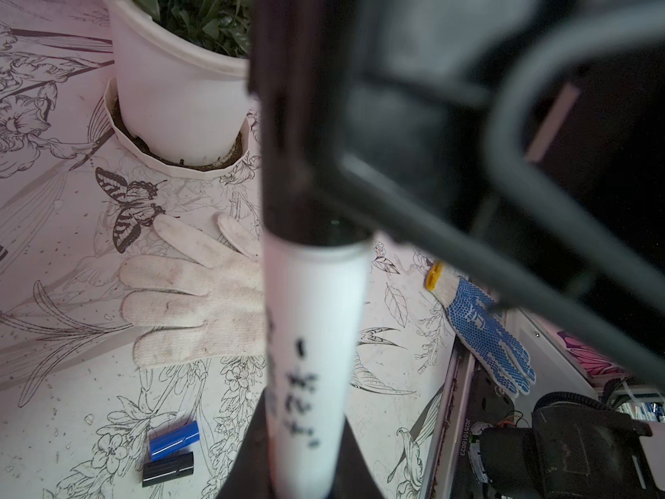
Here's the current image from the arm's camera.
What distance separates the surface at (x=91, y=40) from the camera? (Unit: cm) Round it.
The depth is 31 centimetres.
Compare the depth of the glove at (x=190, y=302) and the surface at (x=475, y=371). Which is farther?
The surface at (x=475, y=371) lies farther out.
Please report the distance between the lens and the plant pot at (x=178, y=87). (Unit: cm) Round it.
Roughly 22 centimetres from the viewpoint.
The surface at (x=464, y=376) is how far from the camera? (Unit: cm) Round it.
Close to 41 centimetres.
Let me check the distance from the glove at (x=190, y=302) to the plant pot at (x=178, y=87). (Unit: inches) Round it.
Roughly 7 inches in a straight line.
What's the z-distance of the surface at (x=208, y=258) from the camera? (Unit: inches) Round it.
It's about 11 inches away.
